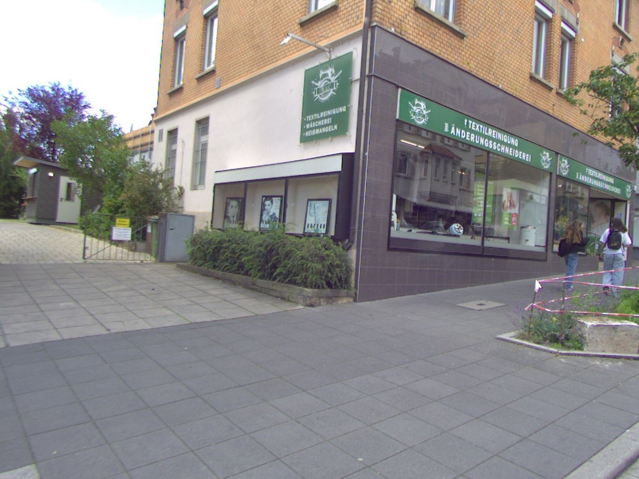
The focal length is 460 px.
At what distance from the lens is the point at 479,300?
8365mm

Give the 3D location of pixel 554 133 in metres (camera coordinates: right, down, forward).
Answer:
(6.33, -2.74, 12.29)

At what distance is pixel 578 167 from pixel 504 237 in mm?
2922

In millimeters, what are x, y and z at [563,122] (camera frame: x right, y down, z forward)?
(6703, -3081, 12498)

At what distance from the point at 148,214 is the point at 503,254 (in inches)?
403

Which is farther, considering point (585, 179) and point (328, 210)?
point (585, 179)

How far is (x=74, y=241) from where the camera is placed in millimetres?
14257

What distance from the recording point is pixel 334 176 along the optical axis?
8.63m

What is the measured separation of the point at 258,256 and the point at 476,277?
4852mm

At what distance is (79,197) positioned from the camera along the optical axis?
72.0 feet

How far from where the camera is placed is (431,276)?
9265 mm

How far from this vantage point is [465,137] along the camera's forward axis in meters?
9.70

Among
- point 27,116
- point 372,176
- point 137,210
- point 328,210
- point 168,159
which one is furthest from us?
point 27,116

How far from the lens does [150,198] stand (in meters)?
13.9

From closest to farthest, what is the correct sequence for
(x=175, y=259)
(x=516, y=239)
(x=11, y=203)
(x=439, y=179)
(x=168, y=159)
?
(x=439, y=179) → (x=175, y=259) → (x=516, y=239) → (x=168, y=159) → (x=11, y=203)

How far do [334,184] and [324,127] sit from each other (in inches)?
44.8

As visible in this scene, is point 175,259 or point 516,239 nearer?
point 175,259

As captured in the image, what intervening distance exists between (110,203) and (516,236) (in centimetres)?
1253

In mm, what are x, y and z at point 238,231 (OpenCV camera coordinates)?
(-1726, -159, 9978)

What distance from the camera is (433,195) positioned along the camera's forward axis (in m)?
9.79

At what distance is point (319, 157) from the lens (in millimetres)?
8498

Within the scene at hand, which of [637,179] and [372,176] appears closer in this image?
[372,176]

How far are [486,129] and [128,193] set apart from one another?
9.76 metres
